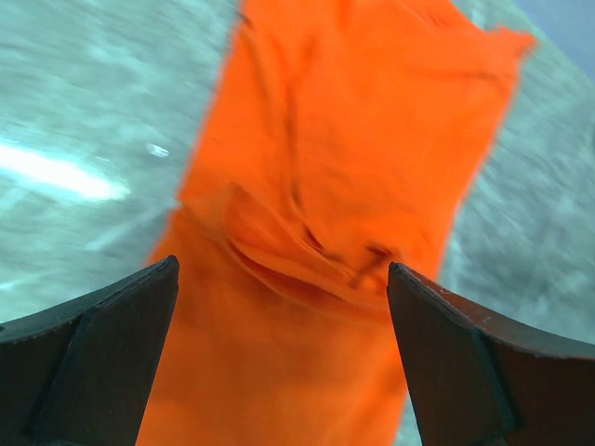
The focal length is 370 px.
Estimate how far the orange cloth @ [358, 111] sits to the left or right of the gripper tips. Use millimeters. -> 46 mm right.
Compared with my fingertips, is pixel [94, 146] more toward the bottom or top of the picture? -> Top.
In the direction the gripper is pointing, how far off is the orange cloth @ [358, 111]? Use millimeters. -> 132 mm.
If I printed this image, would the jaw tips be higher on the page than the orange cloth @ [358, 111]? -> No.
